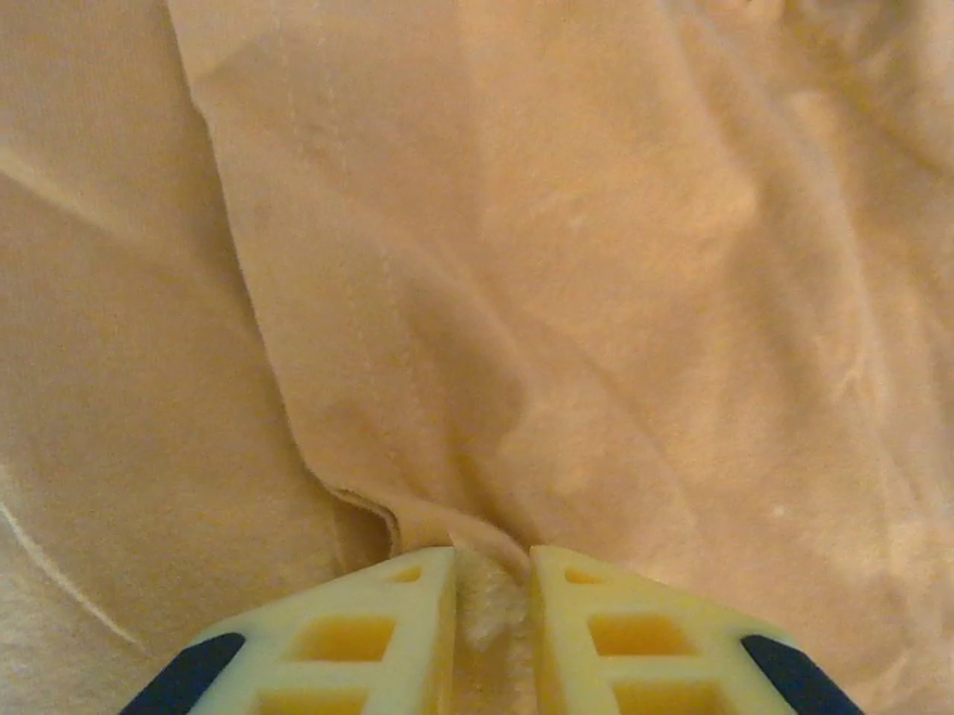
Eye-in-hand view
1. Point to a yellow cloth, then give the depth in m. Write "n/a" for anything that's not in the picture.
[567, 298], 0.116 m
